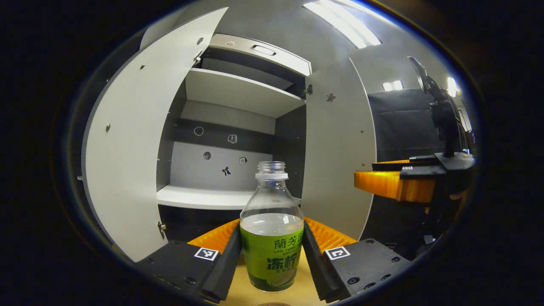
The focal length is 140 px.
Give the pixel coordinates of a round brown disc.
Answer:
(272, 304)

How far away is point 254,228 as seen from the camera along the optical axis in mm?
104

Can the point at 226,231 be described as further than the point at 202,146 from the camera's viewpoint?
No

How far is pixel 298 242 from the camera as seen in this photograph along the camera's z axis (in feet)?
0.35

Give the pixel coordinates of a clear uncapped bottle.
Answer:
(272, 250)

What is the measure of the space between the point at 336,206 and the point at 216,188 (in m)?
0.48

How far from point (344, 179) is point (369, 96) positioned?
3.952ft

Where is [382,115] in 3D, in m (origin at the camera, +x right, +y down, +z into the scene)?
(0.969, -0.387, 0.842)

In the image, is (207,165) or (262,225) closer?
(262,225)

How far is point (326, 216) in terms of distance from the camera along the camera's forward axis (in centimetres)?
36.3

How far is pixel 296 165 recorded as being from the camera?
54.1cm

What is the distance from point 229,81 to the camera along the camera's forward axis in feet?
1.34

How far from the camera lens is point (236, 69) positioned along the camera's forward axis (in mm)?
507

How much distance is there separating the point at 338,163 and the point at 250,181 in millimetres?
436

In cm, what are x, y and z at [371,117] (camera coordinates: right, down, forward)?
(26.6, -11.1, 27.4)

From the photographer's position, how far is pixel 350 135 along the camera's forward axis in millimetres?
333

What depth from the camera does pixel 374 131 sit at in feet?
0.89

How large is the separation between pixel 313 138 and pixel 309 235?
40.8 centimetres

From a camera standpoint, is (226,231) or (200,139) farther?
(200,139)
